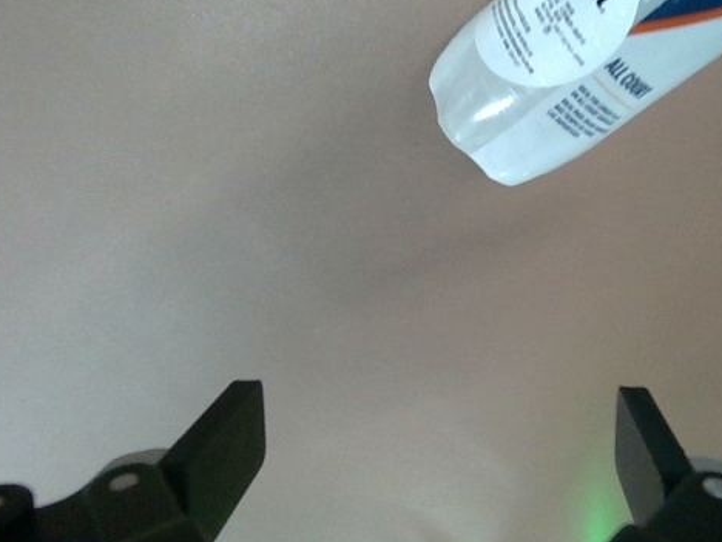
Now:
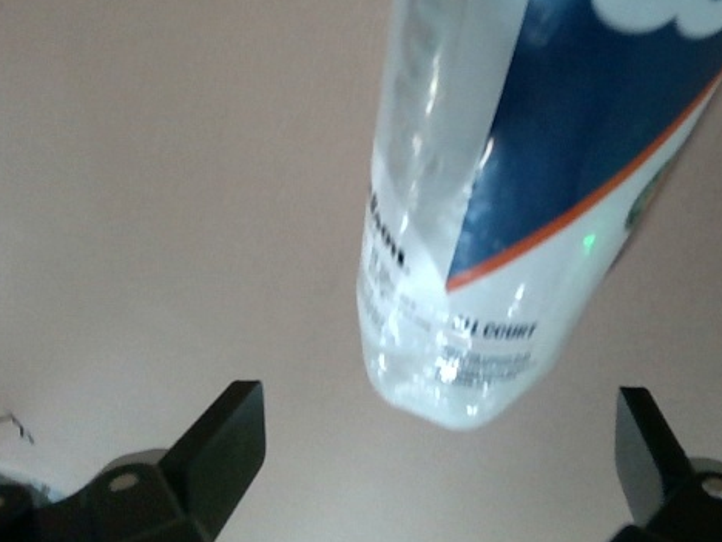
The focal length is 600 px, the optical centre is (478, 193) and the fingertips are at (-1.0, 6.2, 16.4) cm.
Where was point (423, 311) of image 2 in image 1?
[588, 46]
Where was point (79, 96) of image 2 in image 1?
out of view
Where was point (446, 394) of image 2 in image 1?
[529, 139]
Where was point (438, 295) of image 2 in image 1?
[617, 35]
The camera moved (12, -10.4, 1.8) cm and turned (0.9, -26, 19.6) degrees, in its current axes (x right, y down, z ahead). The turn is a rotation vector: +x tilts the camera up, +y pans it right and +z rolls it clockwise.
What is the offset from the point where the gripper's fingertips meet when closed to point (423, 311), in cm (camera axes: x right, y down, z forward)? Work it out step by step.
In image 1: (588, 46)
Lens distortion: small
Without the rotation = (588, 46) rotated by (-0.9, 26, -19.6) degrees = (840, -57)
Parallax in x = 840 - 423 = 417 px
Pixels from centre = 840 - 478 = 362 px
Depth = (focal length × move right - pixels from centre × move ahead) / parallax = (600 × 12 - 362 × 1.8) / 417 = (7200 - 651.6) / 417 = 6548.4 / 417 = 15.7 cm
Right of the camera = (x - centre x) × depth / focal length = (423 - 478) × 15.7 / 600 = -1.4 cm
Down from the camera = (y - centre y) × depth / focal length = (311 - 193) × 15.7 / 600 = 3.1 cm
From the fingertips = (right, down, depth) - fingertips = (-1.4, 3.1, 15.7) - (-1.0, 6.2, 16.4) = (-0.4, -3.1, -0.7) cm
Between the fingers? no
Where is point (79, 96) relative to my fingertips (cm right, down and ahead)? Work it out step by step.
In image 1: out of view, so can't triangulate
Estimated depth ≈ 27.2 cm
Right of the camera ≈ -18.3 cm
Down from the camera ≈ -4.4 cm
From the fingertips = (right, down, depth) - fingertips = (-18.3, -4.4, 27.2) - (-1.0, 6.2, 16.4) = (-17.3, -10.6, 10.8) cm
Between the fingers? no
